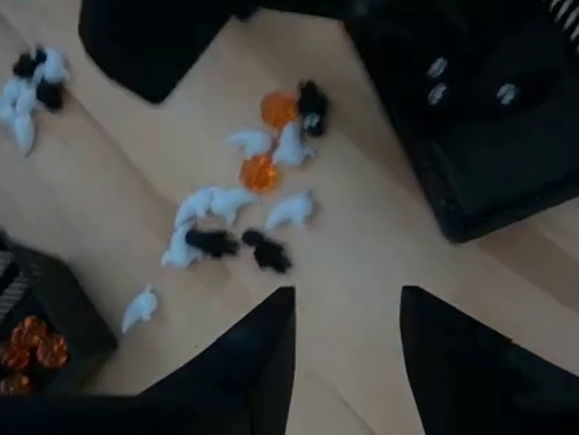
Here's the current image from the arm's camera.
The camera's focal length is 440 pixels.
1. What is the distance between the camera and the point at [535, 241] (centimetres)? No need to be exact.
It's 22 centimetres away.
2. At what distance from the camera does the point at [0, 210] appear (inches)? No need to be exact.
Looks like 15 inches.
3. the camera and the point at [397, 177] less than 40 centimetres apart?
Yes
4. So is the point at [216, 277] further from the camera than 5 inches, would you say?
Yes
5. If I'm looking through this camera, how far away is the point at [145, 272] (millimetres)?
About 308 millimetres from the camera.
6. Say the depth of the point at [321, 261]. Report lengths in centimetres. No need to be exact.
The point at [321, 261] sits about 26 centimetres away.
